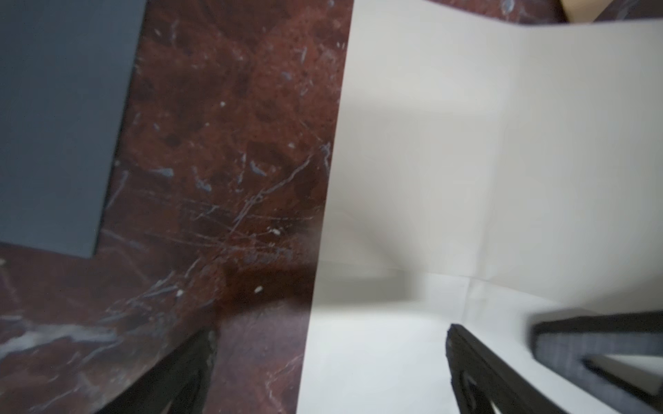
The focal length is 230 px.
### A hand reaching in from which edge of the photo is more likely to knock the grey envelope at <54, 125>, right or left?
left

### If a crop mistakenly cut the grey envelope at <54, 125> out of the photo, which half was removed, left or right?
left

